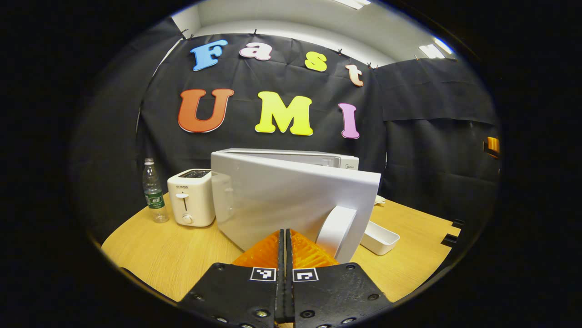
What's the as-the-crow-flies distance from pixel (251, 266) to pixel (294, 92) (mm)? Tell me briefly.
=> The estimated distance from pixel (294, 92) to pixel (251, 266) is 929 millimetres.
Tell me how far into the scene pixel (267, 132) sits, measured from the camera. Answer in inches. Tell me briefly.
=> Pixel (267, 132) has a depth from the camera of 30.0 inches.
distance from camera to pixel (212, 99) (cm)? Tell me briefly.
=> Relative to the camera, pixel (212, 99) sits at a depth of 62.7 centimetres.
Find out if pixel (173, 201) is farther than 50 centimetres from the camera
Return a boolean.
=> False
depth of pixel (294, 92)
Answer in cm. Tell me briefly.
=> The distance between the lens and pixel (294, 92) is 79.1 centimetres.
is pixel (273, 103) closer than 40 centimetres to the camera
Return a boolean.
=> False
